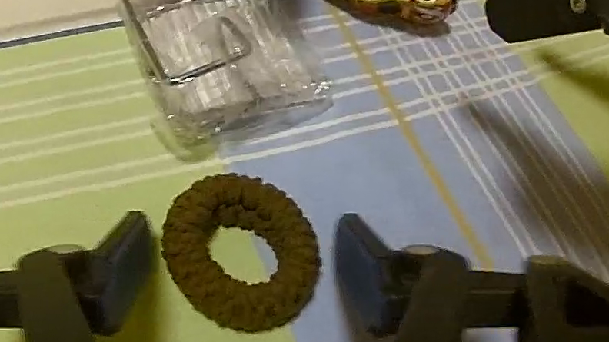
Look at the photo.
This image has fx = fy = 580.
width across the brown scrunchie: 4.2 centimeters
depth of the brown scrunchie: 17.1 centimeters
